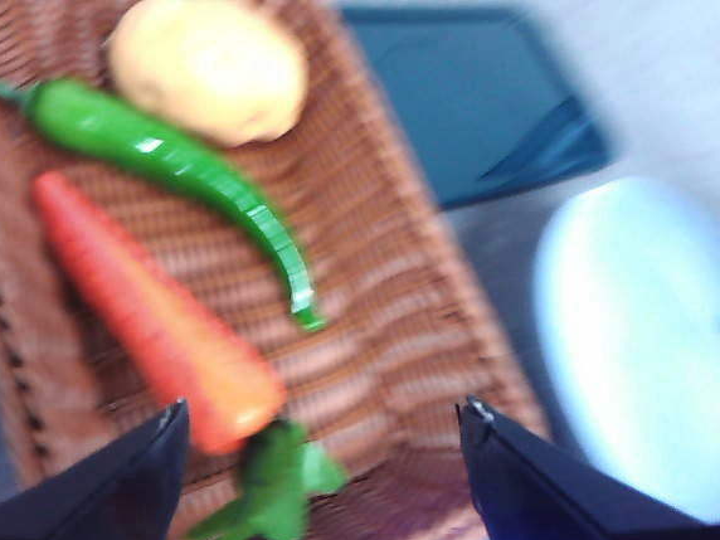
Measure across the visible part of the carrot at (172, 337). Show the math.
Actual size: about 13.9 cm
Endpoints: (34, 185), (256, 431)
Size in pixels = sqrt((256 - 34)^2 + (431 - 185)^2) = 331 px
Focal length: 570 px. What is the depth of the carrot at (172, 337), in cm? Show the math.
Distance from the camera = focal length * actual size / size in pixels = 570 * 13.9 / 331 = 23.9 cm
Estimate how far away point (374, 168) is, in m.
0.291
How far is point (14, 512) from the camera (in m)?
0.067
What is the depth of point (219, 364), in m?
0.224
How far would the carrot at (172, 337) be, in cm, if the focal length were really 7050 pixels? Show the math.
Distance from the camera = focal length * actual size / size in pixels = 7050 * 13.9 / 331 = 296.1 cm
